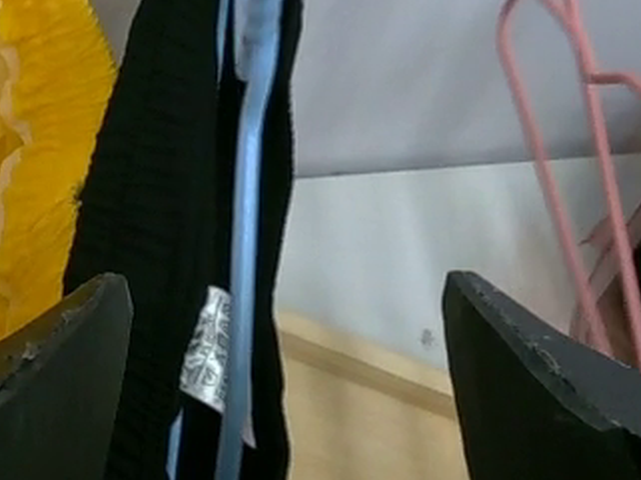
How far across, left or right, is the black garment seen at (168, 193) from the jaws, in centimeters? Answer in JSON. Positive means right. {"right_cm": -3.1}
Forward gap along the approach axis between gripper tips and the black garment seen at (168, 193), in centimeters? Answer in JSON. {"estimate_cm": 5.0}
